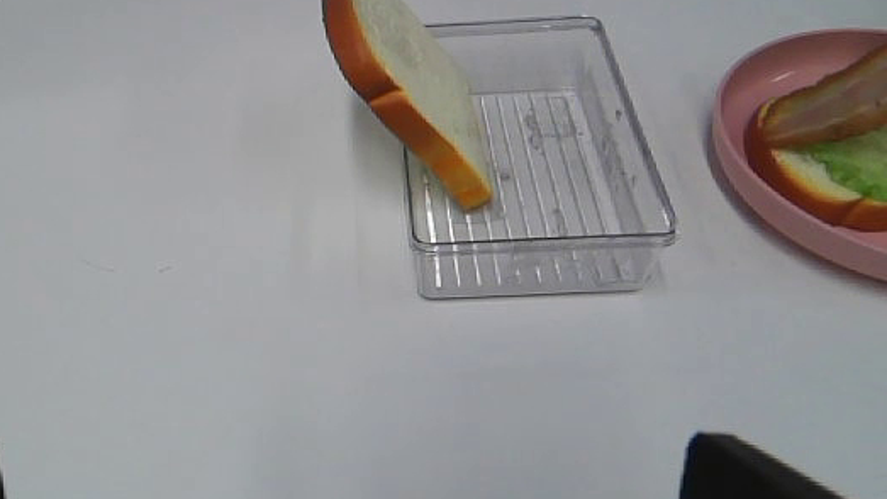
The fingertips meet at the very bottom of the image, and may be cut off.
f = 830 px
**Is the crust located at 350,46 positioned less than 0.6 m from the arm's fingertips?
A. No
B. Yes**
B

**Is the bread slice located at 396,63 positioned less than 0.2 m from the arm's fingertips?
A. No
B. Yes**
A

